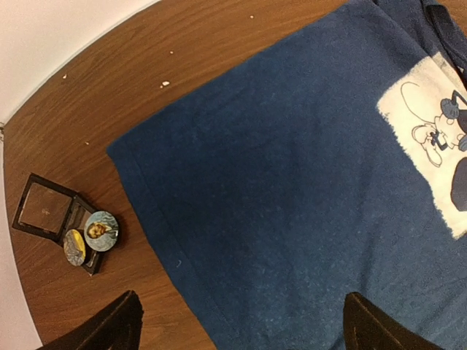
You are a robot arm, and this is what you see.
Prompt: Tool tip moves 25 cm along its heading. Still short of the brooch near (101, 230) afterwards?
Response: no

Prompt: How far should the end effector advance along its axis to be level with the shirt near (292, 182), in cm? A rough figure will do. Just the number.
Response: 14

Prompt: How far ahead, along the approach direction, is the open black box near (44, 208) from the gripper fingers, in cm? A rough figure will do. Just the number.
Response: 17

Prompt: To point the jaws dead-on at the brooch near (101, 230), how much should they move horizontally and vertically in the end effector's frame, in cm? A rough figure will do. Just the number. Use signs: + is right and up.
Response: [-15, -6]

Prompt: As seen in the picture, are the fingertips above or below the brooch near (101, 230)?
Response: below

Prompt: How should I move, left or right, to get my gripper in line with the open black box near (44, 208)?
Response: left

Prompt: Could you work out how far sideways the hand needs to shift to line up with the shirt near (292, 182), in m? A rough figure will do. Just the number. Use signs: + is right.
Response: +0.05

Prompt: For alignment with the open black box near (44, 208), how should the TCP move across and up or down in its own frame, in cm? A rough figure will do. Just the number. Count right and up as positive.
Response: [-28, -6]

